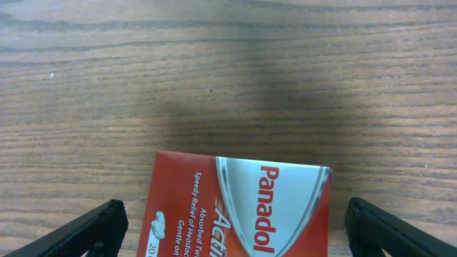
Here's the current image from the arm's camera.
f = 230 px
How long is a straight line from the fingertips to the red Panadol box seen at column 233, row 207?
0.003 m

